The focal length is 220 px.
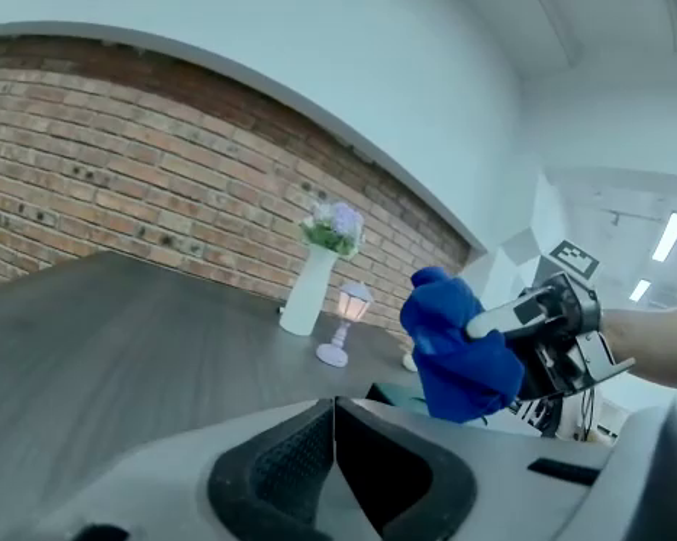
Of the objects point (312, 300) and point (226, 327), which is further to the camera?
point (312, 300)

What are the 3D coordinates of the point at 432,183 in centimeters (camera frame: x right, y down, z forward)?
(41.0, -38.3, 89.9)

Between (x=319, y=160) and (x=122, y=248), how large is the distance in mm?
761

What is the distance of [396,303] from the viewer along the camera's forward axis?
110.5cm

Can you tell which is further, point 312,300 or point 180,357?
point 312,300

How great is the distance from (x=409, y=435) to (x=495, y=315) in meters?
0.163

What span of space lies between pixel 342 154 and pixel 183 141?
581 millimetres

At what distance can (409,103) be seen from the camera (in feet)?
2.561

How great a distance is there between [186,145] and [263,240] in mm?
416

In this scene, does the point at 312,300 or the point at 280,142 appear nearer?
the point at 312,300

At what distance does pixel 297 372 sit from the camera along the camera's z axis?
0.360 m

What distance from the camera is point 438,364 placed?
0.583 feet

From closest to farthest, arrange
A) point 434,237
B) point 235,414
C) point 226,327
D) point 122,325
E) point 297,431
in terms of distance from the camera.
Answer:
point 297,431
point 235,414
point 122,325
point 226,327
point 434,237

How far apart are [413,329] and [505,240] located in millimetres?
1351

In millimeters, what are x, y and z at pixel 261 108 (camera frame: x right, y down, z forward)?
(-262, -583, 664)

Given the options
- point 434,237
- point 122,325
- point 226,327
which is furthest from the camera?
point 434,237

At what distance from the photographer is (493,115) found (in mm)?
1087

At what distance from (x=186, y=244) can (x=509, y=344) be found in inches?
32.28

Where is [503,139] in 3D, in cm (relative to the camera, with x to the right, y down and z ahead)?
(108.9, -87.8, 116.7)

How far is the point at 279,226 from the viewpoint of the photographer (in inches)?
30.35

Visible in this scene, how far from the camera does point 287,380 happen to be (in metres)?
0.320

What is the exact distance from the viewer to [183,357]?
0.253 m

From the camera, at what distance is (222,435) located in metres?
0.060
